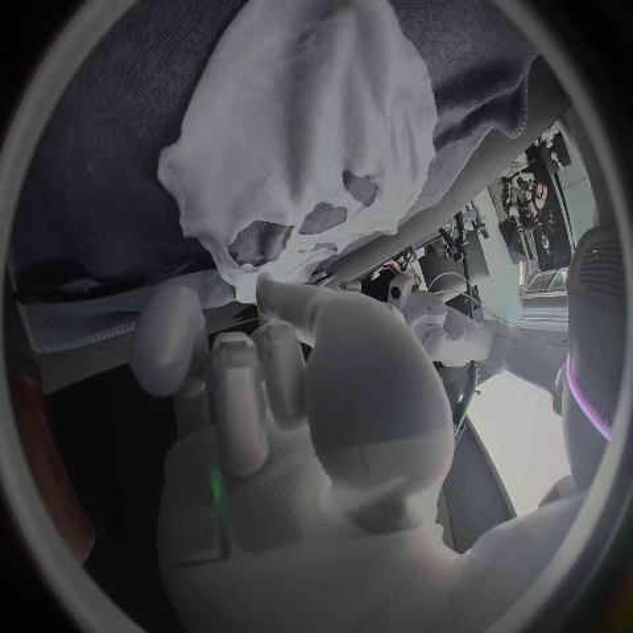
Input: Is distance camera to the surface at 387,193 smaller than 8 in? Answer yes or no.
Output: Yes
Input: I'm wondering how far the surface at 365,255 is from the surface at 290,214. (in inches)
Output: 12.5 in
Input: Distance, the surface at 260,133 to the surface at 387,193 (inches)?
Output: 4.6 in
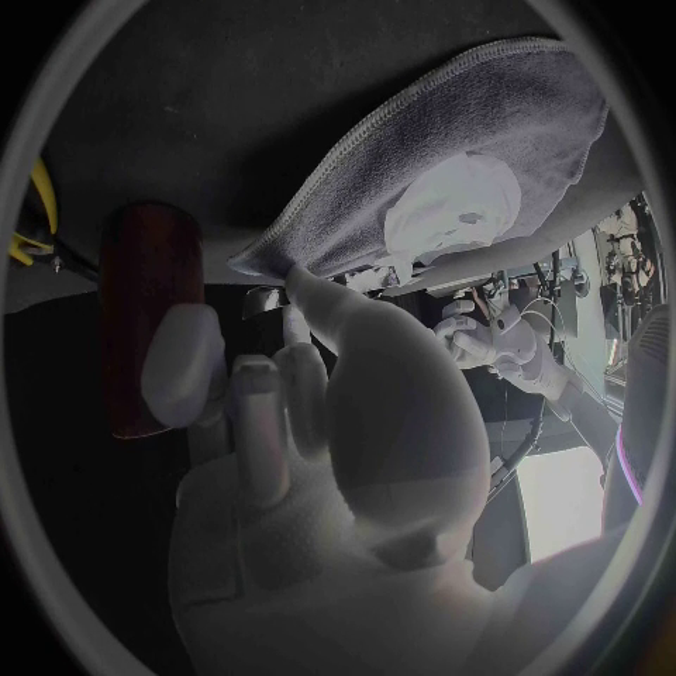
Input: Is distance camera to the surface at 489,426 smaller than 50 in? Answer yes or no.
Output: No
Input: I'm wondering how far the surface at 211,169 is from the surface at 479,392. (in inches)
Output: 120.6 in
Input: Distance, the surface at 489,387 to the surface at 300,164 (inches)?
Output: 118.4 in
